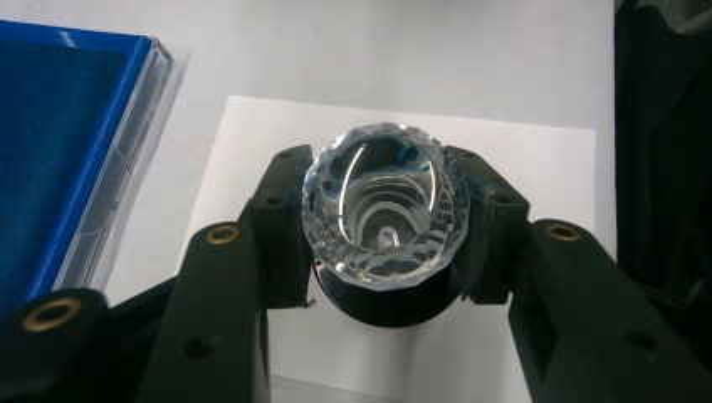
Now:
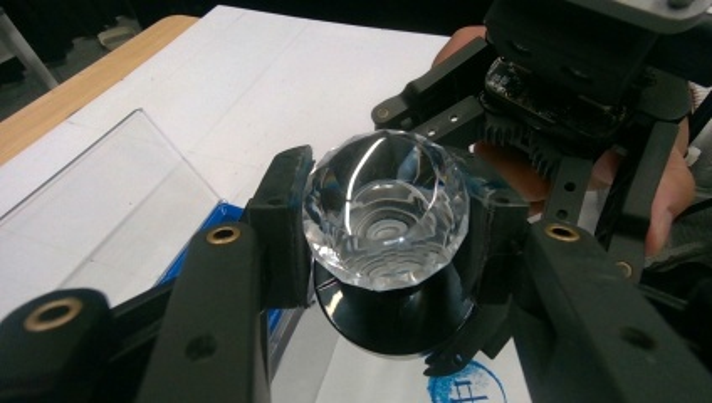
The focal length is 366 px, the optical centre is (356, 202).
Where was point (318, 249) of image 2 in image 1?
moved
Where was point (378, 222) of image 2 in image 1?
moved
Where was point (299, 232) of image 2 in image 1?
on the gripper
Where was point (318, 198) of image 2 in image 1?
moved
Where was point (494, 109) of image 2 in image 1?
out of view
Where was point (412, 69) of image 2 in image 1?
out of view
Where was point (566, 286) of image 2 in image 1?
on the gripper
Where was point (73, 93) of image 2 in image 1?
out of view
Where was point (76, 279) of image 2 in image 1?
out of view
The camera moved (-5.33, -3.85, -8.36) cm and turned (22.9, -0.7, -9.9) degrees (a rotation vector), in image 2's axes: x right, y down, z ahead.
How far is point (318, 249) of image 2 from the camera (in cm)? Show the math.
Same point in image 1: it moved, so can't triangulate
Estimated depth ≈ 8.5 cm
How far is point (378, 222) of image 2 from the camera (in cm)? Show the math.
Same point in image 1: it moved, so can't triangulate
Estimated depth ≈ 8.6 cm
